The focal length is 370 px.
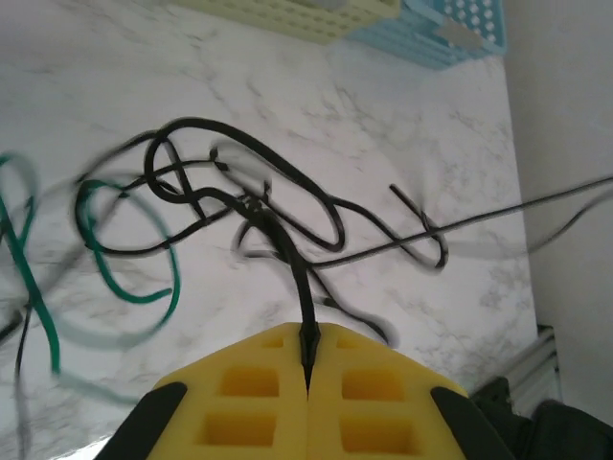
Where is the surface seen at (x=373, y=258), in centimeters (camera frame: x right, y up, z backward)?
(7.0, -3.0, -38.3)

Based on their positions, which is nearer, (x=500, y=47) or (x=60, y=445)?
(x=60, y=445)

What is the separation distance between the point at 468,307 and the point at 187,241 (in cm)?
38.9

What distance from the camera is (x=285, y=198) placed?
32.0cm

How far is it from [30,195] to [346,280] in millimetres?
254

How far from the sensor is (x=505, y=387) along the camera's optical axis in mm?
524

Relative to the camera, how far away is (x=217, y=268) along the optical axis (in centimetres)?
27.7

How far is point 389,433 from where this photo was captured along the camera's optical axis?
6.0 cm

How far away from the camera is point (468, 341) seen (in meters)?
0.48

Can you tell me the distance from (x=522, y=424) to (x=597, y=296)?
1.100 feet

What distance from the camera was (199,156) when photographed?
0.27 meters

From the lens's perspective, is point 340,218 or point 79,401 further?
point 340,218

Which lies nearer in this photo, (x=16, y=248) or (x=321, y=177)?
(x=16, y=248)

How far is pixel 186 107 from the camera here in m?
0.27

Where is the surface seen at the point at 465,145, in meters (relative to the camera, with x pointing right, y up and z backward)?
(0.224, 0.117, -0.520)

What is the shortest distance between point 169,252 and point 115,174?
6.1cm

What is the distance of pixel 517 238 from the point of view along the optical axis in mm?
606

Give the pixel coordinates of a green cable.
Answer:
[123,294]
